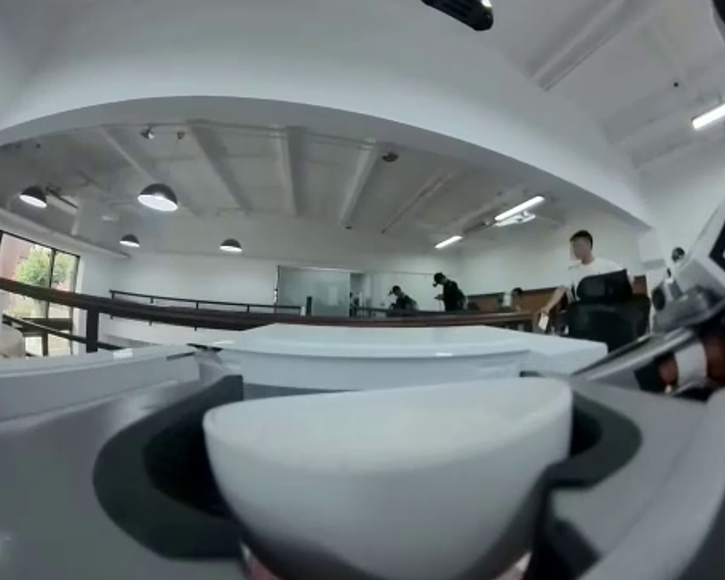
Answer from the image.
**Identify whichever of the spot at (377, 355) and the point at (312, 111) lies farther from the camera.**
The point at (312, 111)

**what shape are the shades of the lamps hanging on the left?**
rounded domes

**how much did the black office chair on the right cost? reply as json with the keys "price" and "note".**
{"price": null, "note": "can't tell the price from a photo"}

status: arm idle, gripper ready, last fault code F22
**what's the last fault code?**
the last fault code is F22.

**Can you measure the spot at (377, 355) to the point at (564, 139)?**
2.93 meters

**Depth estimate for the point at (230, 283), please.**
5.20 meters

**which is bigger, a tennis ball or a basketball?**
a basketball

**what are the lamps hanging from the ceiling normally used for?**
lighting up the room

